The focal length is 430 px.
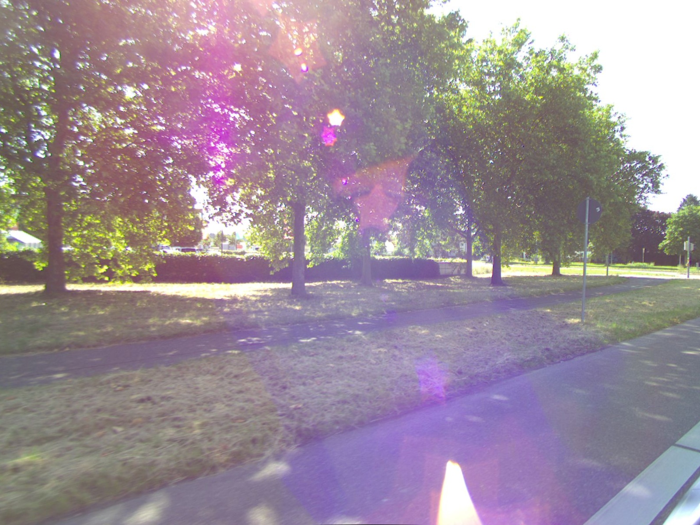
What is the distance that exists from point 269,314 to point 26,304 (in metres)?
7.84

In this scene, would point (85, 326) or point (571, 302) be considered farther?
point (571, 302)

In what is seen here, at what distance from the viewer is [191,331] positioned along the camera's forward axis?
29.3 ft

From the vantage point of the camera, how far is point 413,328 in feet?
29.8

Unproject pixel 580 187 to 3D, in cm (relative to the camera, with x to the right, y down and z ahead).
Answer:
(1069, -337, 1961)

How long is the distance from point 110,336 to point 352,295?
1135 cm

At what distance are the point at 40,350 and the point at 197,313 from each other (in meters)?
4.35

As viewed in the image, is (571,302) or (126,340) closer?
(126,340)

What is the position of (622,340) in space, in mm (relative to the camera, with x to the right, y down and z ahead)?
(5210, 1438, 8077)

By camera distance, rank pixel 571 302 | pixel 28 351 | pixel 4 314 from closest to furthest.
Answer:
1. pixel 28 351
2. pixel 4 314
3. pixel 571 302

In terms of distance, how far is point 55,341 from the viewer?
765 centimetres

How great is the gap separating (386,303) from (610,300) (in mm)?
7709

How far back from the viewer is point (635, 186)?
105 feet

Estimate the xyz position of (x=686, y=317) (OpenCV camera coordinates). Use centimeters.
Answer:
(878, 140, 1098)

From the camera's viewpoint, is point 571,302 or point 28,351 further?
point 571,302

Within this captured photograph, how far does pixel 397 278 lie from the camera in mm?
33057

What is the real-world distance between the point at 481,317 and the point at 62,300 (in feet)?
43.4

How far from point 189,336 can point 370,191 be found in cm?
877

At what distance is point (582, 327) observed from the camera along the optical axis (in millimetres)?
9178

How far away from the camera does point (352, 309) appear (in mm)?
12841

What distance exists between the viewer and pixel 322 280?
3067 cm

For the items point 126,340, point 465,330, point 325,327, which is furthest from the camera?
point 325,327

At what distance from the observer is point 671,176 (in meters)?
33.0
